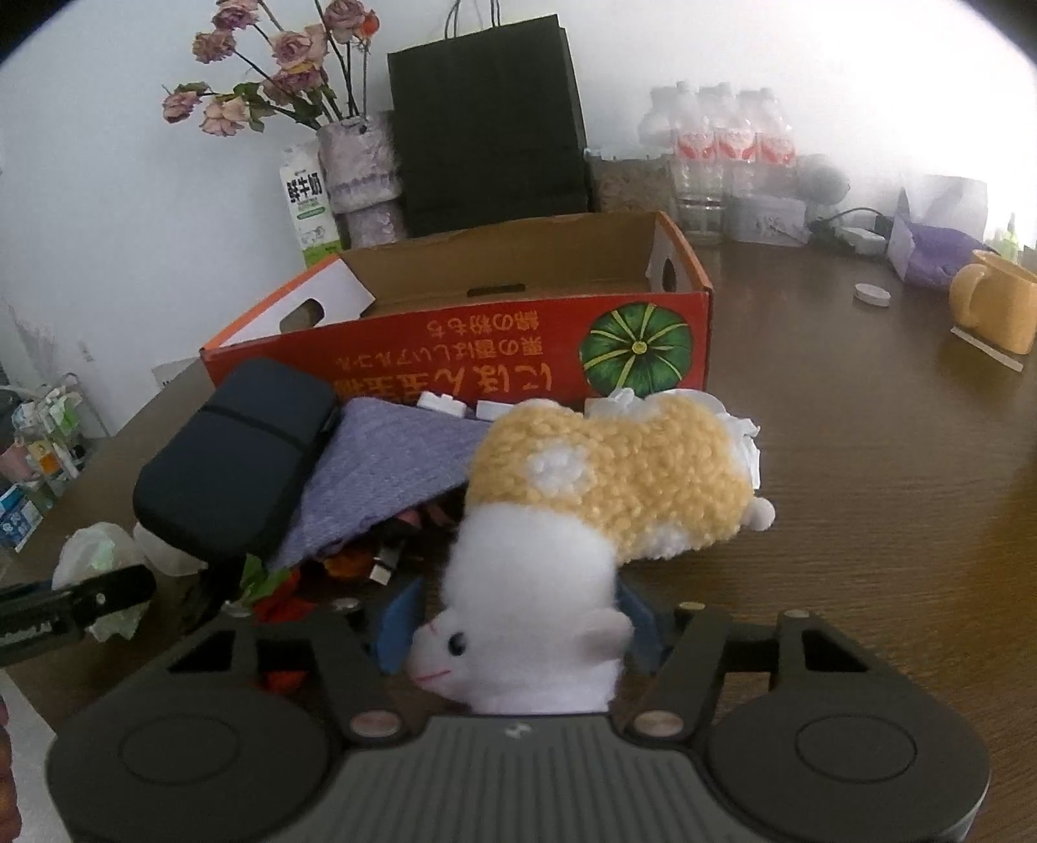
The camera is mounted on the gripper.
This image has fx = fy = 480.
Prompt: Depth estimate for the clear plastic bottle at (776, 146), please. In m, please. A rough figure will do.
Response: 0.50

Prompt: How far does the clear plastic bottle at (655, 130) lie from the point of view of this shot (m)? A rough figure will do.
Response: 0.56

